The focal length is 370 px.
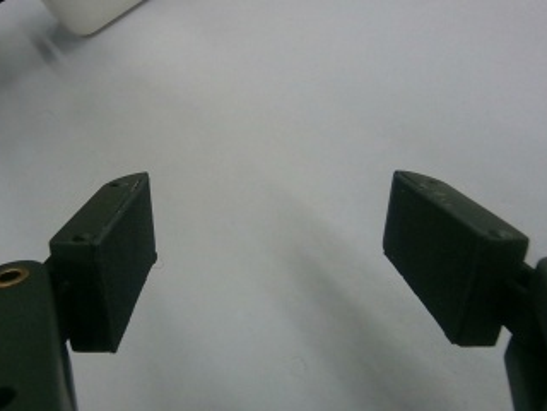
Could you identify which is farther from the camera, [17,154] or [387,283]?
[17,154]

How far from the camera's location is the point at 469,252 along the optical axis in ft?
0.25

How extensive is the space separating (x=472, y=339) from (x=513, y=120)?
139mm

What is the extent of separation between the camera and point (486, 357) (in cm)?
12.9

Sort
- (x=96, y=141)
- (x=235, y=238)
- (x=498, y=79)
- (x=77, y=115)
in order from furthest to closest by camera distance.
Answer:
(x=77, y=115), (x=96, y=141), (x=498, y=79), (x=235, y=238)

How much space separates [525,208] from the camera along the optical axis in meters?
0.16

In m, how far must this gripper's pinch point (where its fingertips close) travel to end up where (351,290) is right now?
0.06

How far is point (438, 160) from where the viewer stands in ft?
0.58

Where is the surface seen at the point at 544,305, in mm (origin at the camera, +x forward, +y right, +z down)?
(67, 46, 17)

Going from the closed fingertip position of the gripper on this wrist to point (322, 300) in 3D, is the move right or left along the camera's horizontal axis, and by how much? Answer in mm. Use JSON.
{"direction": "right", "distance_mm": 20}

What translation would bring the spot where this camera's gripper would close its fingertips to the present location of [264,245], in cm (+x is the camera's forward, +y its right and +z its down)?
(5.9, -0.4, 1.0)

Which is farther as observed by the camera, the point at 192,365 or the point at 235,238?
the point at 235,238

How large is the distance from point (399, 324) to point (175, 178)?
0.14 m

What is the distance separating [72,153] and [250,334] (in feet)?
0.59

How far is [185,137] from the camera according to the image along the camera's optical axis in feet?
0.74

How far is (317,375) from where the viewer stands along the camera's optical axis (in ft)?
0.45

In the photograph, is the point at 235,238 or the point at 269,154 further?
the point at 269,154

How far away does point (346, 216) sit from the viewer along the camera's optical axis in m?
0.17

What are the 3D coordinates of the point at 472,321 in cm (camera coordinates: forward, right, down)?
(8.1, 4.1, 2.4)

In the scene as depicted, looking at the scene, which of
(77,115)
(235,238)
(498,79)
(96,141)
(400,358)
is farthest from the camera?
(77,115)

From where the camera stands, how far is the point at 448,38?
0.22 metres

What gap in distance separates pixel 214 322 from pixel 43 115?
0.772 ft

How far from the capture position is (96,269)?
70 millimetres

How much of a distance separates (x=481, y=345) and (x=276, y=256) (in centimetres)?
9.5

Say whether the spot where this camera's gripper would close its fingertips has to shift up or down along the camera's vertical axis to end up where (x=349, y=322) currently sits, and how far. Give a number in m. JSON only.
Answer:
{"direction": "down", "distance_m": 0.036}

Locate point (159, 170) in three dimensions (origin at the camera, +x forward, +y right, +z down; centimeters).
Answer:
(21.5, -6.7, -2.1)

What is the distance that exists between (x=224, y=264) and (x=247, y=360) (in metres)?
0.04
